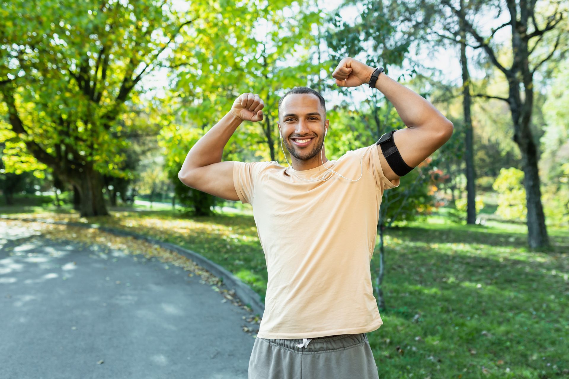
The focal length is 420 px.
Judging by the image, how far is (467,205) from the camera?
70.4 ft

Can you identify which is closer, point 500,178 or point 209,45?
point 209,45

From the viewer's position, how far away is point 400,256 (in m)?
10.4

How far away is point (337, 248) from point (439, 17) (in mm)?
10060

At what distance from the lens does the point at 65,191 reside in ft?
137

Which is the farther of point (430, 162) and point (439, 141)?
point (430, 162)

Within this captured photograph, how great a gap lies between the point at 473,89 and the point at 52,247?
13012mm

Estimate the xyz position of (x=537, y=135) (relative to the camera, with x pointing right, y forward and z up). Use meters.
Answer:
(23.15, 38.62, 4.98)

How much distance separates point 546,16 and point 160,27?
12232mm

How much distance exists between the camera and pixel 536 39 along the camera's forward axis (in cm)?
1270

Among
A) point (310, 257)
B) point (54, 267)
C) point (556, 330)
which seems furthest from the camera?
point (54, 267)

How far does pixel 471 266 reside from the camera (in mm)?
9430

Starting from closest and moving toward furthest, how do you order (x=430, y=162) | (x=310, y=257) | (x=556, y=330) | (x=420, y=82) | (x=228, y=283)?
(x=310, y=257)
(x=556, y=330)
(x=430, y=162)
(x=228, y=283)
(x=420, y=82)

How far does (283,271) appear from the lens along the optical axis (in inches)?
77.2

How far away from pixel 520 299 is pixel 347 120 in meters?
4.65

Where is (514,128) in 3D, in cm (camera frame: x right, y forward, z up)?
(674, 1236, 179)

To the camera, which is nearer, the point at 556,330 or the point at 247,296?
the point at 556,330

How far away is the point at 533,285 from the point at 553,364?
374cm

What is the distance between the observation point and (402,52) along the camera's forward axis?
19.7ft

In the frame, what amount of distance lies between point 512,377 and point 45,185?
50252mm

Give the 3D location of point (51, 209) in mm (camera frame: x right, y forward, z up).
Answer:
(-16498, 29797, -1414)

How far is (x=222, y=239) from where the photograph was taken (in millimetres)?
12859

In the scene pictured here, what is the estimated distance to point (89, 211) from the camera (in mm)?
20438
